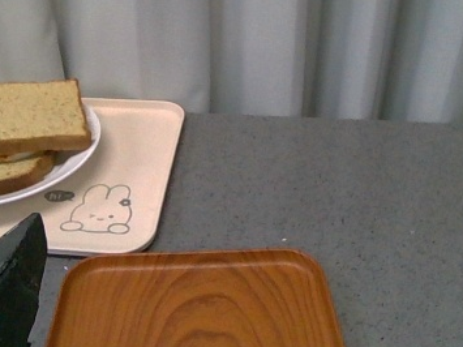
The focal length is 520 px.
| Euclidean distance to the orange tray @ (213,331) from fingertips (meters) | 0.34 |
